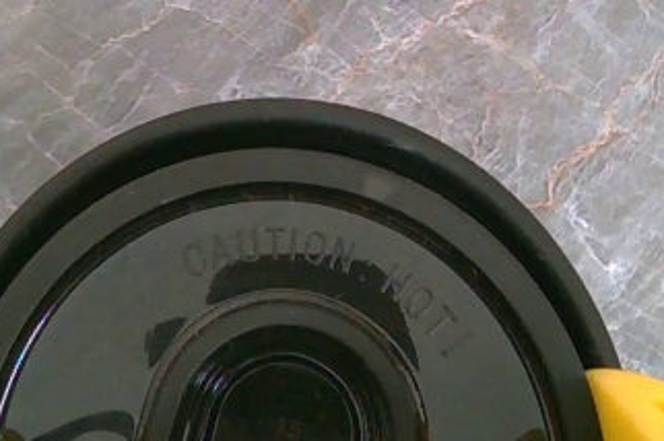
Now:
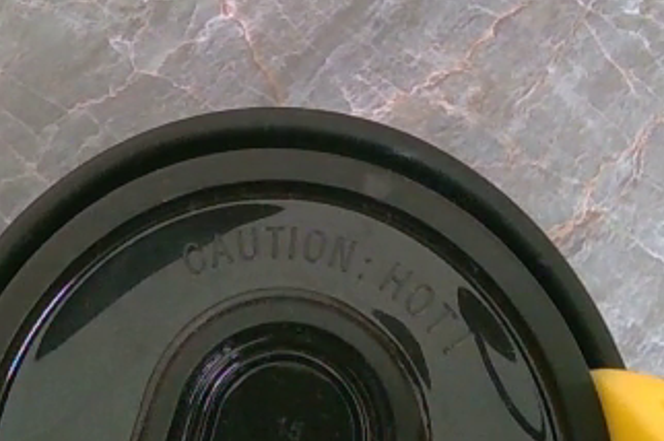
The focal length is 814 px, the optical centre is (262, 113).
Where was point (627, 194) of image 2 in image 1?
[646, 115]
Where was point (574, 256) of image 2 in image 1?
[598, 177]
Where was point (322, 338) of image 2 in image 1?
moved
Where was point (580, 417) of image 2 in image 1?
on the gripper
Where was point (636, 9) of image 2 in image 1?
out of view
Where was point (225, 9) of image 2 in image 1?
out of view
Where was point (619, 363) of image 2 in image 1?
on the gripper
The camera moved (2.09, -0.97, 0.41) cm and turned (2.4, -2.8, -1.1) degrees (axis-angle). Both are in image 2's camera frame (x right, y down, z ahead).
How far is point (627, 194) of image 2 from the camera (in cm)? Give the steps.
Match in image 1: (646, 115)
Lens distortion: small
With the camera's turn undone = (646, 115) rotated by (-2.4, 2.8, 1.1) degrees = (696, 158)
Disparity in x = 696 − 627 = 69 px
Pixels from centre = 696 − 262 = 434 px
Depth = (focal length × move right − pixels from centre × move ahead) ÷ disparity = (814 × 2.09 − 434 × 0.41) ÷ 69 = (1701.26 − 177.94) ÷ 69 = 1523.32 ÷ 69 = 22.1 cm
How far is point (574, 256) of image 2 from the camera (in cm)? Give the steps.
Match in image 1: (598, 177)
Lens distortion: small
With the camera's turn undone = (598, 177) rotated by (-2.4, 2.8, 1.1) degrees = (646, 220)
Disparity in x = 646 − 574 = 72 px
Pixels from centre = 646 − 262 = 384 px
Depth = (focal length × move right − pixels from centre × move ahead) ÷ disparity = (814 × 2.09 − 384 × 0.41) ÷ 72 = (1701.26 − 157.44) ÷ 72 = 1543.82 ÷ 72 = 21.4 cm
